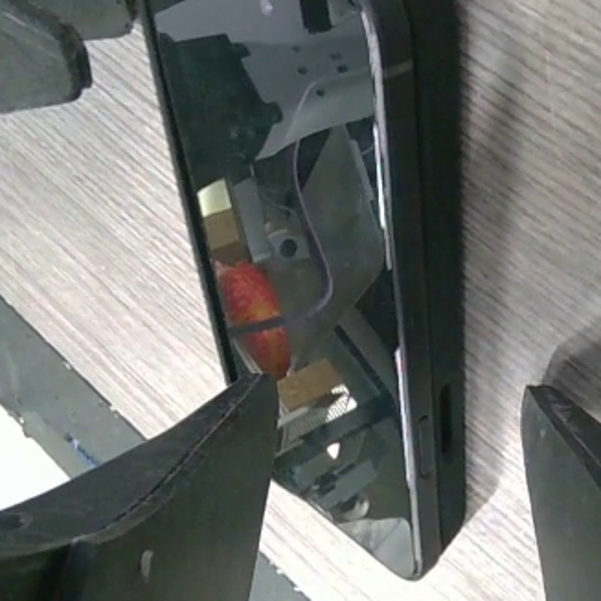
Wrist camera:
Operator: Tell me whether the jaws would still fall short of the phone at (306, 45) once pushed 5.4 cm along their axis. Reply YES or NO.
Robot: NO.
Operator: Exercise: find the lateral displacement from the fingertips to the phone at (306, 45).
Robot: Left by 1.4 cm.
